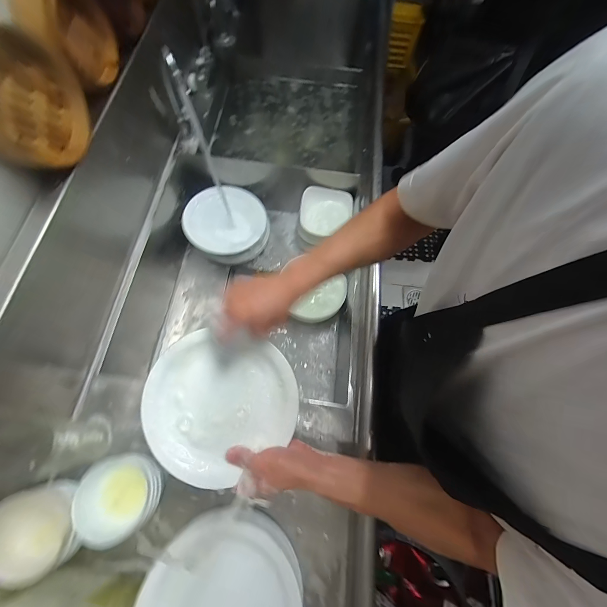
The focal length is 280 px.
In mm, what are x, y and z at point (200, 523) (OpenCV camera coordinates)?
(-160, 343, 442)

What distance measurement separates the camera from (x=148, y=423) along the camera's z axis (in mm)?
422

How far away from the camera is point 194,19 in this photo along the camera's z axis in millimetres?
798

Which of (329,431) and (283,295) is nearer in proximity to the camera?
(283,295)

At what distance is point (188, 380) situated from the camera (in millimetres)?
436

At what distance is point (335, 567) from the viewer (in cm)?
49.2

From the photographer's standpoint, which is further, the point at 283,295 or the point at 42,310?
the point at 42,310

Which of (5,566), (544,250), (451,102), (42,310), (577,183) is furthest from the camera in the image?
(451,102)

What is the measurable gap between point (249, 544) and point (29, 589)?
0.273 m

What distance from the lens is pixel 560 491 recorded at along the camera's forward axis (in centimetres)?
18.4

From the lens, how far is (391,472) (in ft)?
1.209

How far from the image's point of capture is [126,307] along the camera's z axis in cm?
75.7

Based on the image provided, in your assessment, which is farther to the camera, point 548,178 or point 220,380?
point 220,380

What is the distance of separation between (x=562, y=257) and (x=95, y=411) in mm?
709

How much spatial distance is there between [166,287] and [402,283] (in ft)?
3.882

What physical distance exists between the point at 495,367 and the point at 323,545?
480mm

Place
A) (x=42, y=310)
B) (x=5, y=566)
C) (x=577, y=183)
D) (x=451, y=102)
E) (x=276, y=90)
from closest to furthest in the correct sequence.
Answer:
(x=577, y=183) → (x=5, y=566) → (x=42, y=310) → (x=451, y=102) → (x=276, y=90)

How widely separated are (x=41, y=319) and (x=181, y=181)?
0.543 meters

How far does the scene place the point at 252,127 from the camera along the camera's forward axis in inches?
35.91

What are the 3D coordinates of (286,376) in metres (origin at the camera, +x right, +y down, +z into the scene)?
(-0.027, 0.114, 0.442)

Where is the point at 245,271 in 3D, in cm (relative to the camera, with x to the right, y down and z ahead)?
(-18.4, -10.2, 90.2)

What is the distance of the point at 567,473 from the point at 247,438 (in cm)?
37.0

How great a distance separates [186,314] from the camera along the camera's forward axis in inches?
32.53
